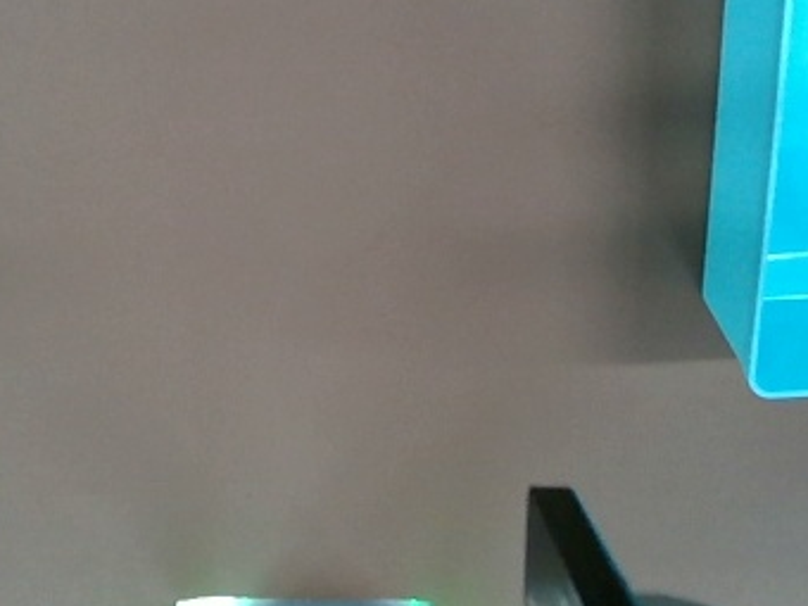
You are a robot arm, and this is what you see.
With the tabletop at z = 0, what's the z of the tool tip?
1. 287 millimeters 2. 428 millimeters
2. 428 millimeters
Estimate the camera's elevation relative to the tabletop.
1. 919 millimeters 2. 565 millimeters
2. 565 millimeters
